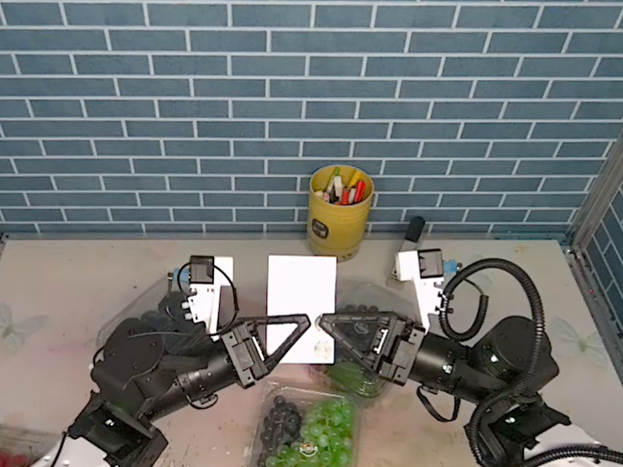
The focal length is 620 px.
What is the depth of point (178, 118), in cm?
106.9
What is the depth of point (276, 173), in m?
1.160
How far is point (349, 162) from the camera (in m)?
1.138
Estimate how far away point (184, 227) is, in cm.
126.6
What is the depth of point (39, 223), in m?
1.257
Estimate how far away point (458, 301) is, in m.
0.680
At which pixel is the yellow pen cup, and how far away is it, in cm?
(339, 204), 109.9 cm
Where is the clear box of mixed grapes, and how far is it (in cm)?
(306, 440), 87.3 cm
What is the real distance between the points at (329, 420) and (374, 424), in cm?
10.9
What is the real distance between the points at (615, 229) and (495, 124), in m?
0.324
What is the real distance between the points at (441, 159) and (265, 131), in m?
0.328
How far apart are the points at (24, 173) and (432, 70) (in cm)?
74.9
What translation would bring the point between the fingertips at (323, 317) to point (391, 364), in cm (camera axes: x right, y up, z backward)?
6.5, -4.5, 5.1
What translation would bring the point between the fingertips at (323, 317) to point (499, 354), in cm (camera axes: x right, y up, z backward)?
15.5, -3.0, 10.5
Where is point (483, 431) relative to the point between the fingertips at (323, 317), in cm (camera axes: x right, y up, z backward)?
15.5, -11.2, 6.3
